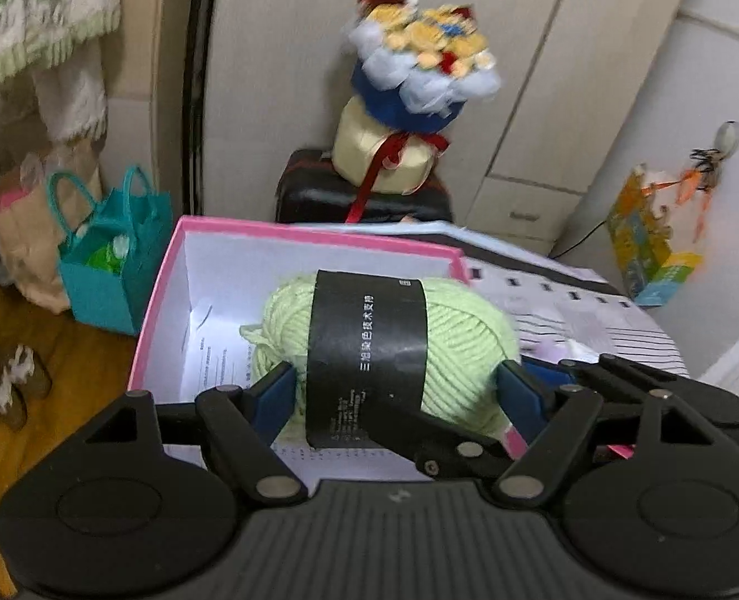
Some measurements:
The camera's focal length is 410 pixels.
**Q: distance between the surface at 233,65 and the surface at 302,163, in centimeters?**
26.7 cm

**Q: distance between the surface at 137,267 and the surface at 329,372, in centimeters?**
80.0 cm

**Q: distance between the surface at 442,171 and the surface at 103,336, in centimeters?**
101.9 cm

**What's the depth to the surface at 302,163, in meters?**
0.810 m

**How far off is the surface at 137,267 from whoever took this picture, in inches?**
30.5 in

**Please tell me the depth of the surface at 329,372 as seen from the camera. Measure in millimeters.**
139 mm

